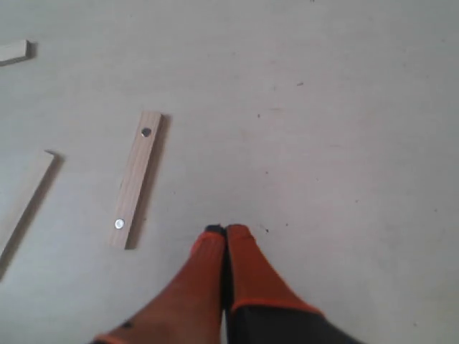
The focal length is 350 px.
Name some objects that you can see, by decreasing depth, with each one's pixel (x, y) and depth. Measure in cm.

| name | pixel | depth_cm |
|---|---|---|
| wooden block | [36, 172] | 29.9 |
| wooden block | [139, 156] | 28.1 |

